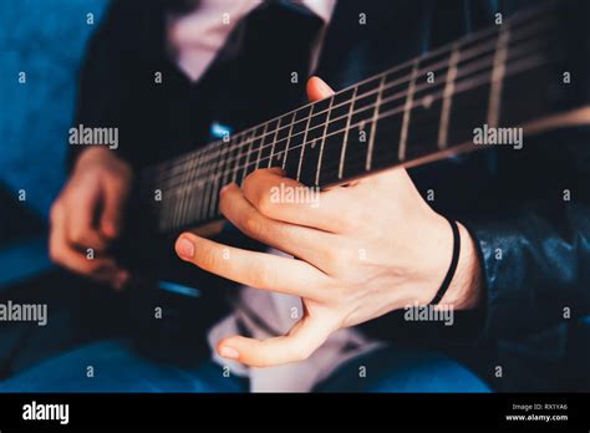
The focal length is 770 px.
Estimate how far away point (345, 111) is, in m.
0.409
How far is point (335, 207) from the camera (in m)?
0.416
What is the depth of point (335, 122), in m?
0.412
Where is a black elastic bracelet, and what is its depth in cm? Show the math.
Position in the image: (452, 263)
Edges: (436, 304), (456, 222)
Size in pixels = √((456 - 436)² + (304 - 222)²) = 84 px
True size ≈ 5.0 cm
Depth = focal length × true size / size in pixels = 770 × 5.0 / 84 = 45.8 cm
